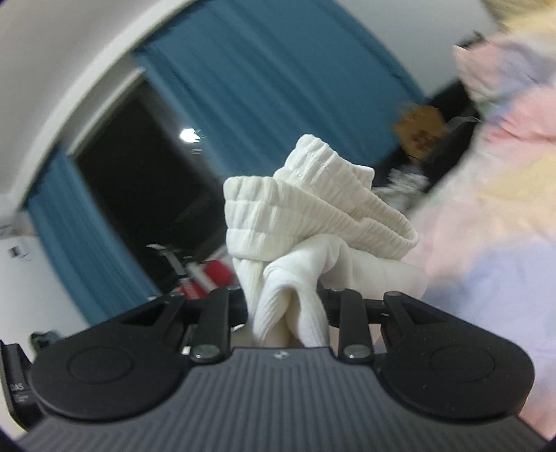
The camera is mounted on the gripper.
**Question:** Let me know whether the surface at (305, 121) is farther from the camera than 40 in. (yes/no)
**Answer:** Yes.

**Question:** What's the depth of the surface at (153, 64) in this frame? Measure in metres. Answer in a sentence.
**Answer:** The surface at (153, 64) is at a depth of 1.514 m.

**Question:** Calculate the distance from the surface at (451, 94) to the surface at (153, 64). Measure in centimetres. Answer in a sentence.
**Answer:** The distance of the surface at (451, 94) from the surface at (153, 64) is about 200.9 cm.

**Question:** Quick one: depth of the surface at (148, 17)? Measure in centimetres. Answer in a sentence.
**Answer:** The depth of the surface at (148, 17) is 135.9 cm.

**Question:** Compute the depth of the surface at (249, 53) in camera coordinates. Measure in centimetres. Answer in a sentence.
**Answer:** The depth of the surface at (249, 53) is 153.4 cm.

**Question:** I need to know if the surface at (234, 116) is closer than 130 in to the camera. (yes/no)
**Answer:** Yes.

